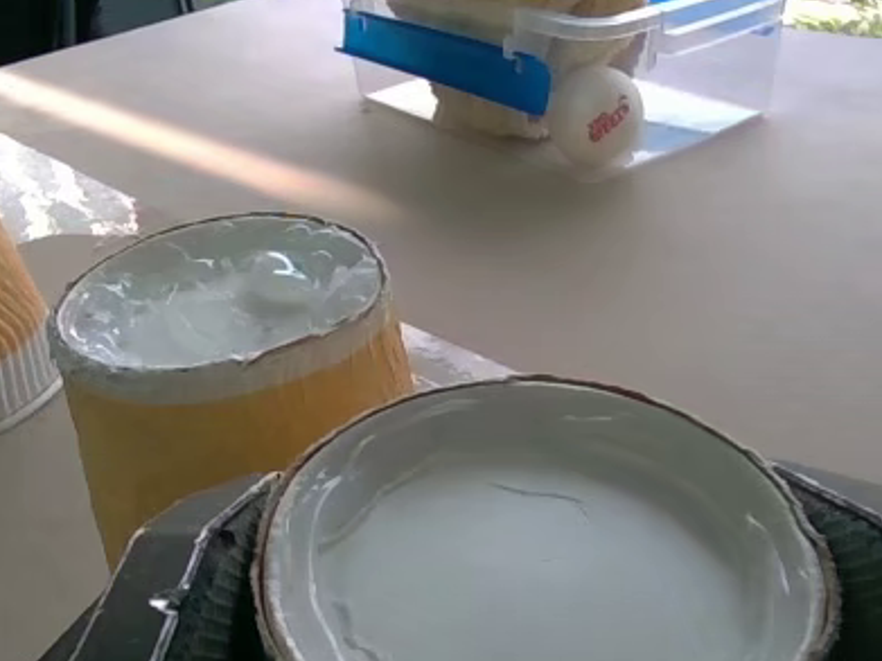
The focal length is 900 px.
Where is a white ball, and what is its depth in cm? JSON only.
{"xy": [596, 107], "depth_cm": 36.7}
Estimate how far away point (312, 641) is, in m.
0.075
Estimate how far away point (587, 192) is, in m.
0.356
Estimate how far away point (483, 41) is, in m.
0.393
